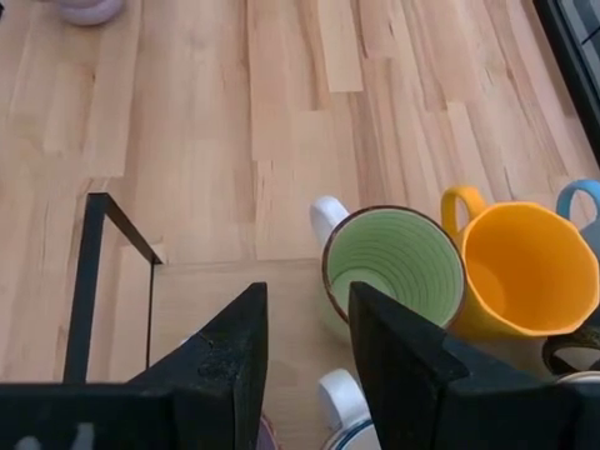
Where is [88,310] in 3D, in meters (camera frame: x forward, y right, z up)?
(0.197, -0.107, -0.043)

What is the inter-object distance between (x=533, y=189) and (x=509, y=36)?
227 mm

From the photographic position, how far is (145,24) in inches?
20.04

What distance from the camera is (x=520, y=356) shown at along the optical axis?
0.335 m

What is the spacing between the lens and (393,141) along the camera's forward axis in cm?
46.8

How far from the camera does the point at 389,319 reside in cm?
8.3

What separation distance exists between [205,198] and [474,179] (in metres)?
0.293

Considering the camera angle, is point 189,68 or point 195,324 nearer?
point 195,324

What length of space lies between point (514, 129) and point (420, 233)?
0.302 meters

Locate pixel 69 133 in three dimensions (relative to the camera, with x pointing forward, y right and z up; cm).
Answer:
(43.7, -25.9, 10.3)

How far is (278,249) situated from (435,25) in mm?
377

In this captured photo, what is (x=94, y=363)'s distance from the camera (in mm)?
348

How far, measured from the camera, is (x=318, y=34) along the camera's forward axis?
20.63 inches

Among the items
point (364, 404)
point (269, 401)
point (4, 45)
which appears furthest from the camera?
point (4, 45)

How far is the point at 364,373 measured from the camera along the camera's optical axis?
0.094 m

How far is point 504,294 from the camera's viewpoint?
35.0 cm

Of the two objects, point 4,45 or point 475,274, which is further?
point 4,45

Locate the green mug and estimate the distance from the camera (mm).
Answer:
(393, 268), 318 mm
